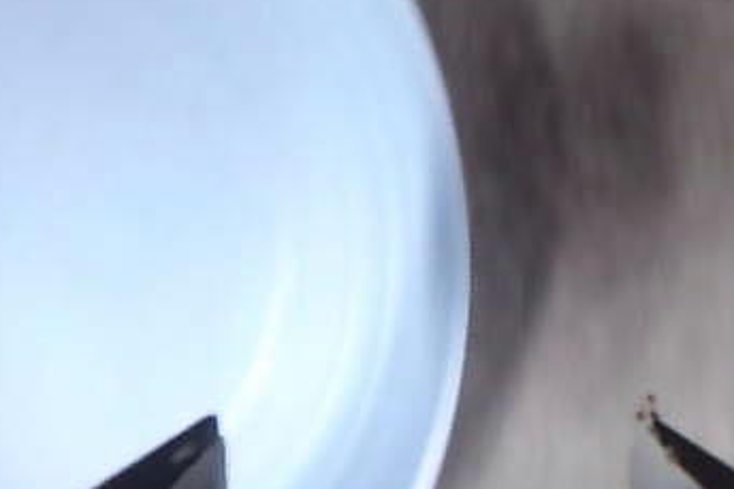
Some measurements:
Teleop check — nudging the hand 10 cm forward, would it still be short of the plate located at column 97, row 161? no
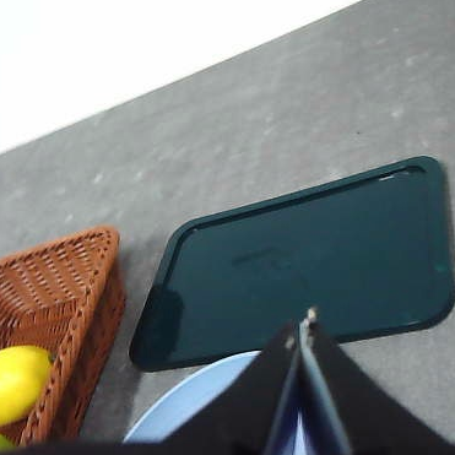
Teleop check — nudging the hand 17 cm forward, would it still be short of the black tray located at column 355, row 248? yes
